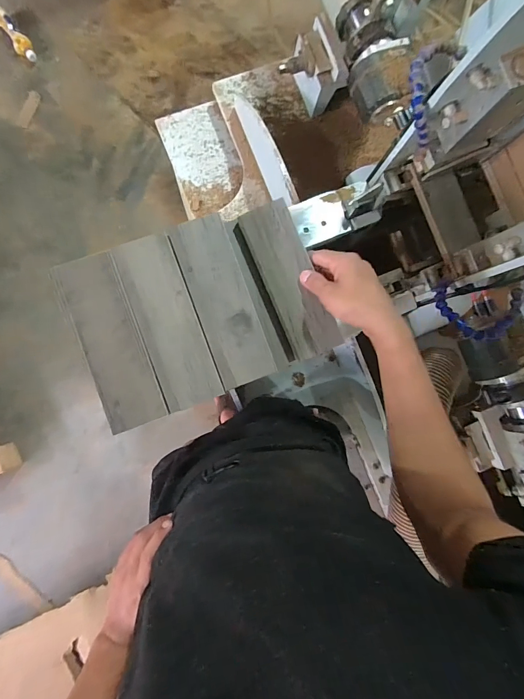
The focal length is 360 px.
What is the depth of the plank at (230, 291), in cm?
42.8
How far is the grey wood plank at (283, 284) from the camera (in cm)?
46.4
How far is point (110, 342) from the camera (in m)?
0.401
